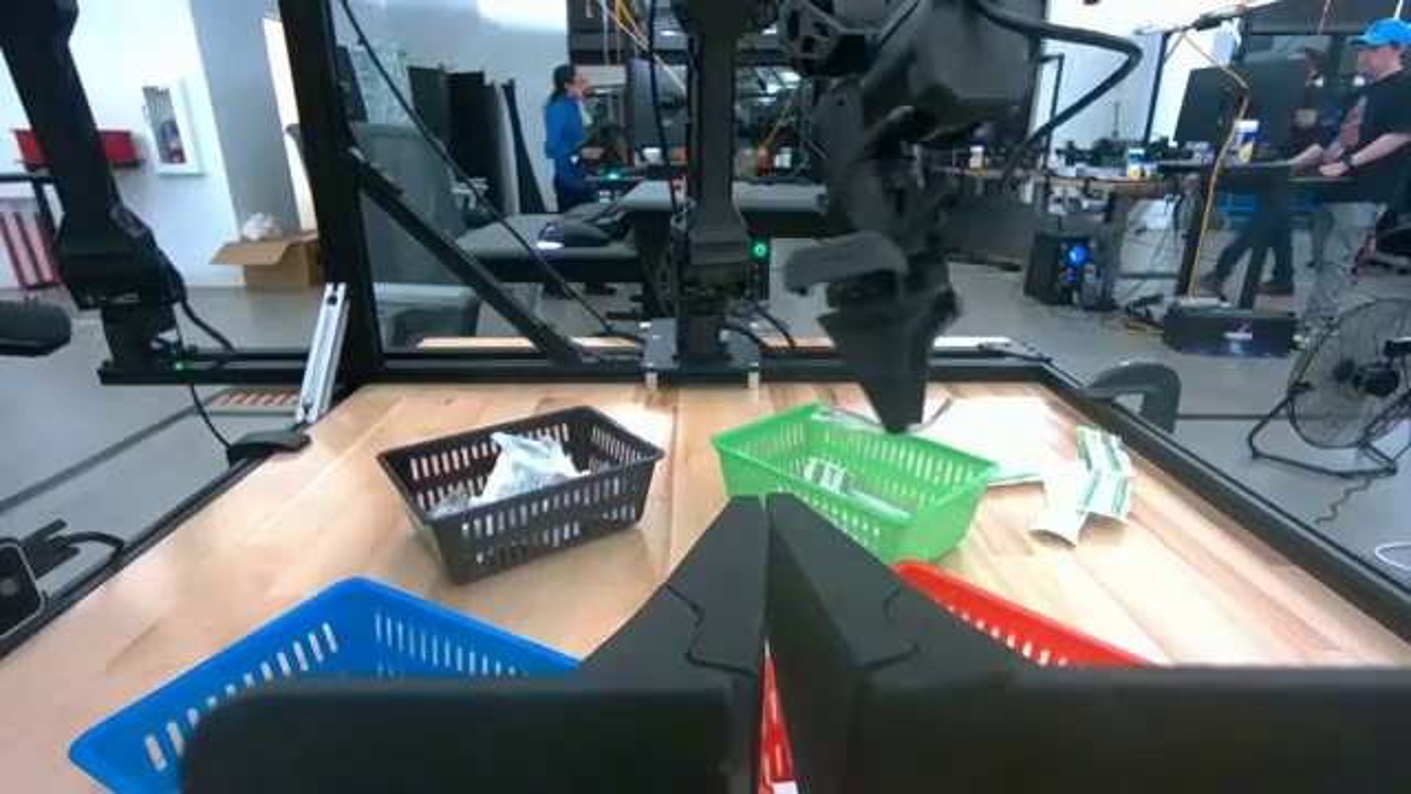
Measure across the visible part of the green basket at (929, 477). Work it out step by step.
Physical span: about 16.9 cm
Edge pixels: (716, 436), (969, 522)
Apparent span = sqrt((969 - 716)^2 + (522 - 436)^2) = 267 px
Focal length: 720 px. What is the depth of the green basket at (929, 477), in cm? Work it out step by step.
Distance = focal length * physical span / apparent span = 720 * 16.9 / 267 = 45.6 cm
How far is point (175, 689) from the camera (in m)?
0.261
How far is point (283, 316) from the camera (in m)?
3.420
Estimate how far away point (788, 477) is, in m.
0.430
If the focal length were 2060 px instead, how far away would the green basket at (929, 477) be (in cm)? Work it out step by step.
Distance = focal length * physical span / apparent span = 2060 * 16.9 / 267 = 130.4 cm
